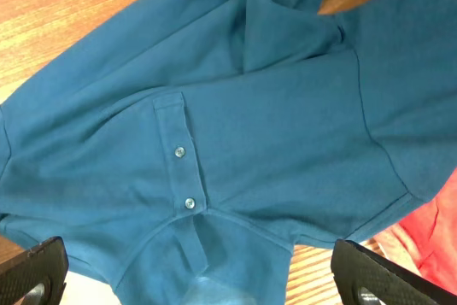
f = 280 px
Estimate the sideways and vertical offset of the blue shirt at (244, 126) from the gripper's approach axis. right by 4.5 cm, down by 3.9 cm
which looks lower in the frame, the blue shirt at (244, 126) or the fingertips the fingertips
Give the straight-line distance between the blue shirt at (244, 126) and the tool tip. 24.4 cm
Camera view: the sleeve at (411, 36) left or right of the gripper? right
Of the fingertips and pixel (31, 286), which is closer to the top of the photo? the fingertips
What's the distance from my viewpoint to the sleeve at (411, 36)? 30.7 cm
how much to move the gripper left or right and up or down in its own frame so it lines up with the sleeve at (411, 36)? right by 22.9 cm, up by 6.0 cm
